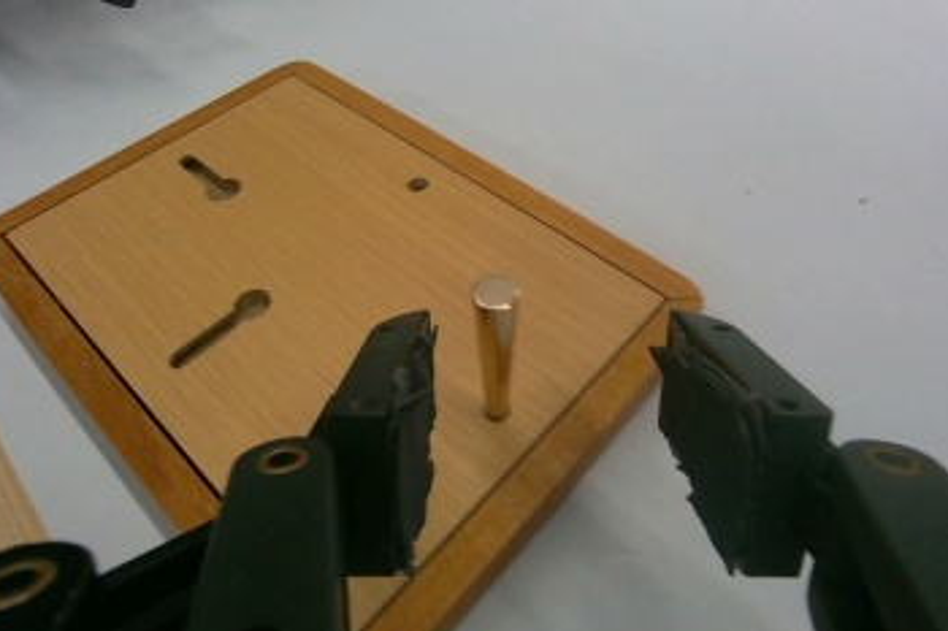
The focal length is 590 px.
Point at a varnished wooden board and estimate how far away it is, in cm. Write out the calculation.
Location: (123, 258)
Endpoints: (177, 515), (430, 130)
Apparent size = √((430 − 177)² + (515 − 130)²) = 461 px
True size ≈ 13.6 cm
Distance from the camera = focal length × true size ÷ apparent size = 590 × 13.6 ÷ 461 = 17.4 cm
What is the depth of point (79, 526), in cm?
14.1
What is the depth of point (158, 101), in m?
0.24
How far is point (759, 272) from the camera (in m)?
0.18
